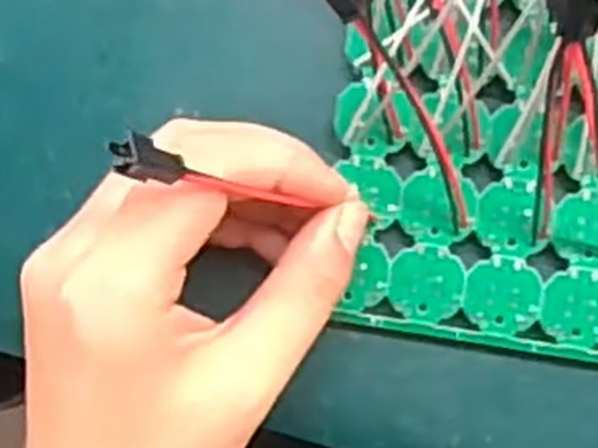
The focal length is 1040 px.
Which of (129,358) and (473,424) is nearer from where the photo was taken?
(129,358)

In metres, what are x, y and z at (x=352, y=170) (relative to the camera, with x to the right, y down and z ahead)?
(0.015, -0.015, 0.299)

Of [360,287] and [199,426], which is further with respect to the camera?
[360,287]

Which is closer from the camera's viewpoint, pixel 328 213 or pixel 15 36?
pixel 328 213

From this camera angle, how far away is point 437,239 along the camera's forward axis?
0.298 meters

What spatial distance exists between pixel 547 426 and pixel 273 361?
0.091 m

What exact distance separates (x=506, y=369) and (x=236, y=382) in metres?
0.087

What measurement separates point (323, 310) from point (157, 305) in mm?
49

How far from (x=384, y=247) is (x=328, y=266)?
32mm

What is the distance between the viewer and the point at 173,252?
0.246 metres

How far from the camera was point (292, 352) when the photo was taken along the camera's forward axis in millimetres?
271

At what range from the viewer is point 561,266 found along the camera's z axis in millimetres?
295

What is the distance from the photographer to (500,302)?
0.296 meters

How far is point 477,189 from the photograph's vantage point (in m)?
0.297

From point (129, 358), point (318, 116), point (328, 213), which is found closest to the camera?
point (129, 358)

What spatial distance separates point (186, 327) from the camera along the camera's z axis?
0.844 ft

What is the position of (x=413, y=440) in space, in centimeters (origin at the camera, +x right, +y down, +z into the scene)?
(3.4, 6.4, 30.8)

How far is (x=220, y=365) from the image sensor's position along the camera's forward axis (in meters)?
0.260

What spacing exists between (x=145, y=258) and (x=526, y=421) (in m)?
0.130

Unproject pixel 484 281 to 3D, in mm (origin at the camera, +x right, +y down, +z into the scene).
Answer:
(53, 16, 297)

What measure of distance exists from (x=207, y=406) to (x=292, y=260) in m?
0.044

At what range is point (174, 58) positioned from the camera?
0.313 m

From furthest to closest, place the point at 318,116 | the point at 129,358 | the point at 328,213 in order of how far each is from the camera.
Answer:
the point at 318,116
the point at 328,213
the point at 129,358
